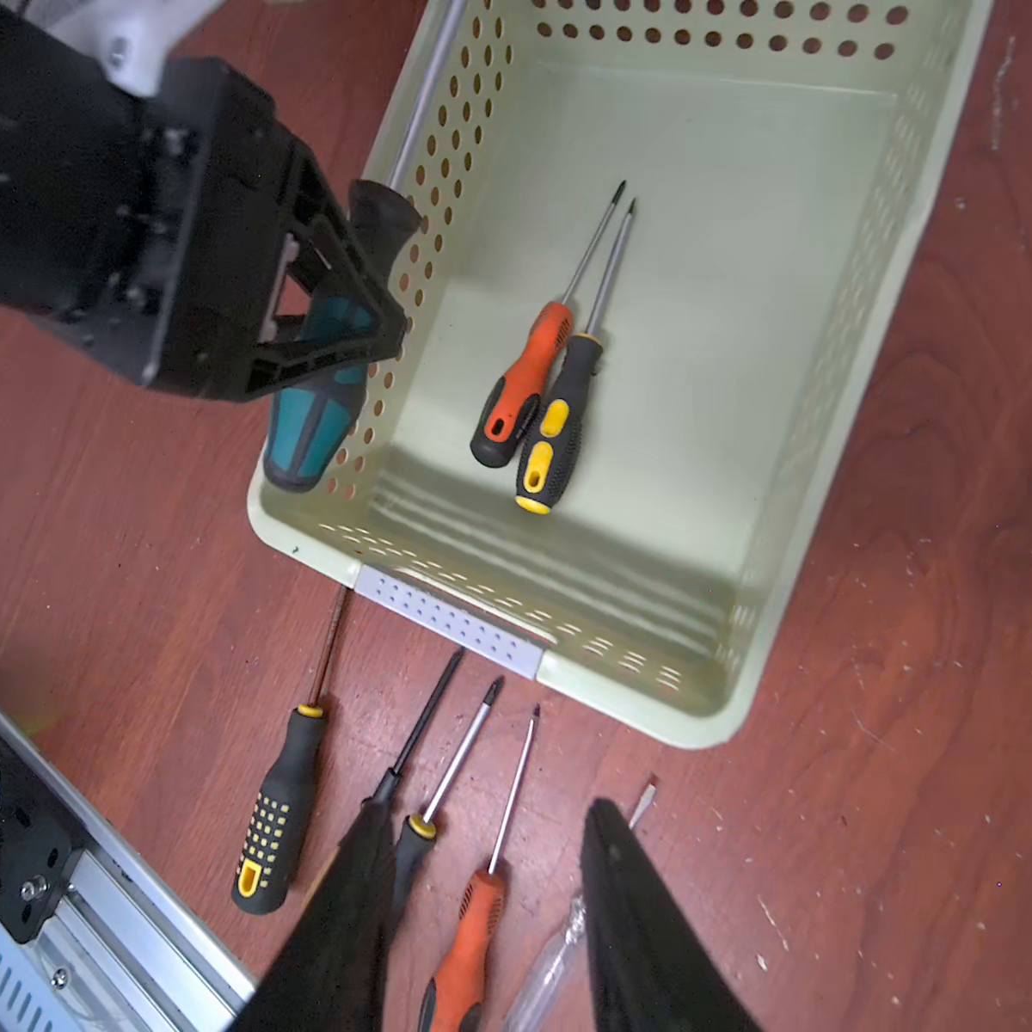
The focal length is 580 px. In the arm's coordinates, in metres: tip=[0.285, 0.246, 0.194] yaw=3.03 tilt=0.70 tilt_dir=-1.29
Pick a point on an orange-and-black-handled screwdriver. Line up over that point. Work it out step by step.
Orange-and-black-handled screwdriver: at (512, 406)
Going straight down, the gripper lands at: (628, 698)
Error right in the picture ~ -0.049 m
Error up in the picture ~ 0.129 m
Picture right, in the arm's axes = (cos(yaw), sin(yaw)) = (cos(3.03), sin(3.03)) = (-0.994, 0.111)
Picture up, in the arm's axes = (-sin(yaw), cos(yaw)) = (-0.111, -0.994)
Move = error right * picture right + error up * picture up = -0.049 * (-0.994, 0.111) + 0.129 * (-0.111, -0.994) = (0.034, -0.134) m
Goal = tip + move = (0.285, 0.246) + (0.034, -0.134) = (0.319, 0.112) m
Distance to move = sqrt(0.034**2 + (-0.134)**2) = 0.138 m
Lined up before the move (within 0.02 m)? 0.138 >= 0.02, so no
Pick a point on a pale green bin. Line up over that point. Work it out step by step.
Pale green bin: at (775, 131)
Going straight down, the gripper lands at: (628, 698)
Error right in the picture ~ 0.079 m
Error up in the picture ~ 0.252 m
Picture right, in the arm's axes = (cos(yaw), sin(yaw)) = (cos(3.03), sin(3.03)) = (-0.994, 0.111)
Picture up, in the arm's axes = (-sin(yaw), cos(yaw)) = (-0.111, -0.994)
Move = error right * picture right + error up * picture up = 0.079 * (-0.994, 0.111) + 0.252 * (-0.111, -0.994) = (-0.106, -0.242) m
Goal = tip + move = (0.285, 0.246) + (-0.106, -0.242) = (0.179, 0.004) m
Distance to move = sqrt((-0.106)**2 + (-0.242)**2) = 0.264 m
Lined up before the move (within 0.02 m)? 0.264 >= 0.02, so no
